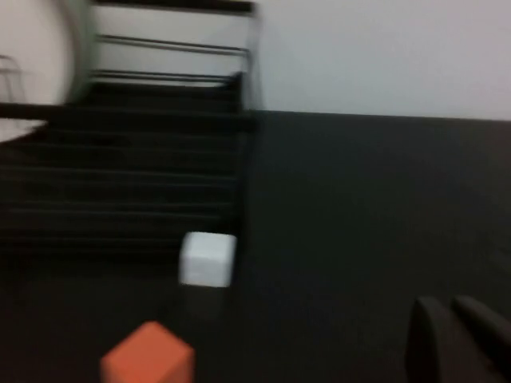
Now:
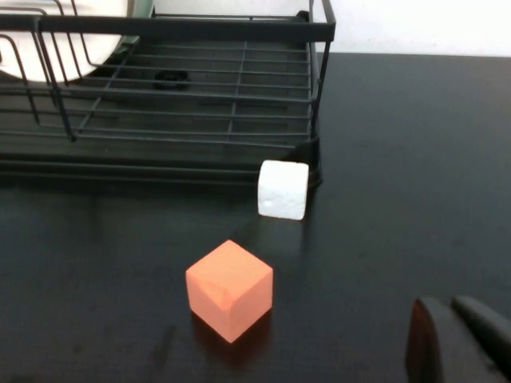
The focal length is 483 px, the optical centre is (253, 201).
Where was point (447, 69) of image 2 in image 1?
[364, 131]
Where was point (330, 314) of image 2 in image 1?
out of view
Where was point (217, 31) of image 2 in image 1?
[148, 119]
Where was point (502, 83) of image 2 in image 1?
[411, 145]
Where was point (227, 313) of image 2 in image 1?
out of view
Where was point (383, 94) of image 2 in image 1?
[307, 156]
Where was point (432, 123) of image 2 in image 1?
[349, 186]
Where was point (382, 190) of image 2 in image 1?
[305, 255]
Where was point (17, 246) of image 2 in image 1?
out of view
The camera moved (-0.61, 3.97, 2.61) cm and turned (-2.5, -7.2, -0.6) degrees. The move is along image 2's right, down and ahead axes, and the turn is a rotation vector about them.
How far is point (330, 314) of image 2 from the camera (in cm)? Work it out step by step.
Same point in image 1: out of view, so can't triangulate
Depth ≈ 30.3 cm
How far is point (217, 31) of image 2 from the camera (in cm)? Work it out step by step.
Same point in image 1: (148, 119)
Lens distortion: small
Corrected for the turn = (148, 119) rotated by (2.5, 7.2, 0.6) degrees = (211, 98)
Disparity in y = 98 − 31 = 67 px
Pixels from centre = 98 − 201 = -103 px
Depth = (focal length × move down − pixels from centre × move ahead) ÷ disparity = (483 × 3.97 − (-103) × 2.61) ÷ 67 = (1917.51 − (-268.83)) ÷ 67 = 2186.34 ÷ 67 = 32.6 cm
